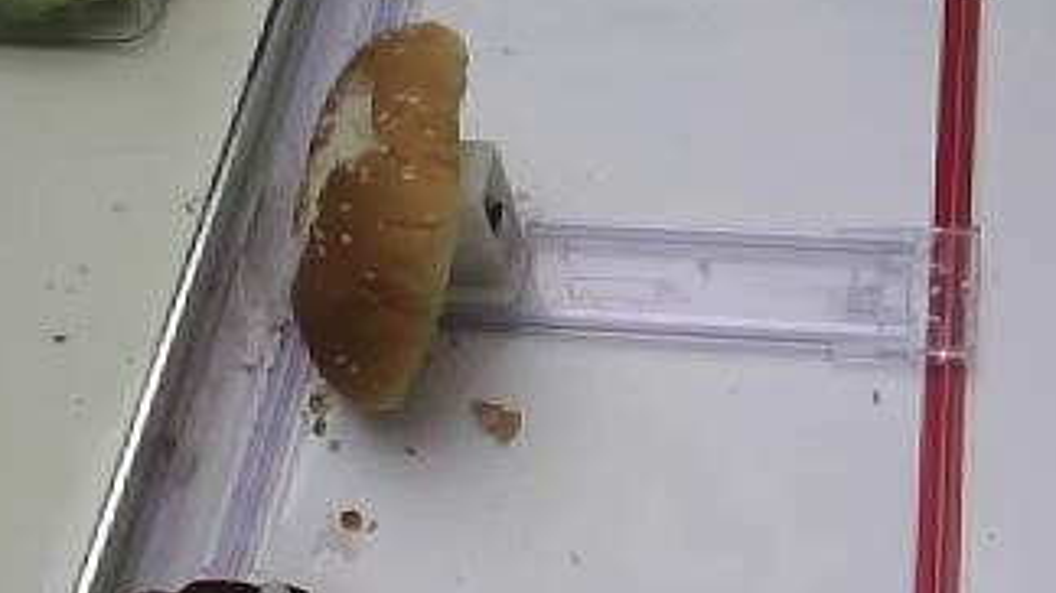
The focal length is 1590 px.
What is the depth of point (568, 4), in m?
0.463
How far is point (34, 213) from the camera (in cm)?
42.7
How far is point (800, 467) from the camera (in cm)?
38.1
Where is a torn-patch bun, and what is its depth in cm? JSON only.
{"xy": [376, 223], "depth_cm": 33.7}
